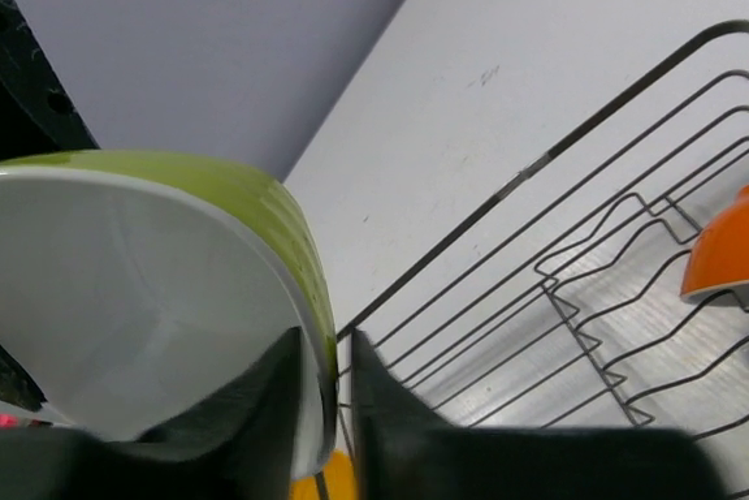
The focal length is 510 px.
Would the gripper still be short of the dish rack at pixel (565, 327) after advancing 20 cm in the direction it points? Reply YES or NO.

NO

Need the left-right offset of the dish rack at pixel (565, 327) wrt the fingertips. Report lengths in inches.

right by 7.2 in

